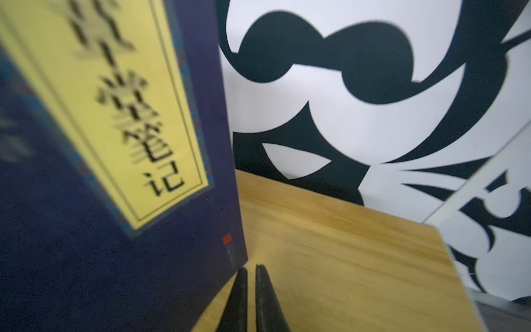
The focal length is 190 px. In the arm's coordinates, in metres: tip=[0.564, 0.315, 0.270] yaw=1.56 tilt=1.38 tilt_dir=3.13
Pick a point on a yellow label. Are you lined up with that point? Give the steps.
Yellow label: pixel (138, 194)
Going straight down, the gripper lands at: (253, 304)
Offset right in the image ≈ -0.044 m
Offset up in the image ≈ 0.002 m
Image right, in the arm's axes = (cos(yaw), sin(yaw)) = (cos(1.56), sin(1.56)) = (0.011, 1.000)
Image up, in the arm's axes = (-sin(yaw), cos(yaw)) = (-1.000, 0.011)
Move = offset right × image right + offset up × image up = -0.044 × (0.011, 1.000) + 0.002 × (-1.000, 0.011) = (-0.002, -0.044) m
New position = tip + move = (0.564, 0.315) + (-0.002, -0.044) = (0.562, 0.271) m
Distance to move = √((-0.002)² + (-0.044)²) = 0.044 m
Lined up (within 0.02 m)? 0.044 ≥ 0.02, so no
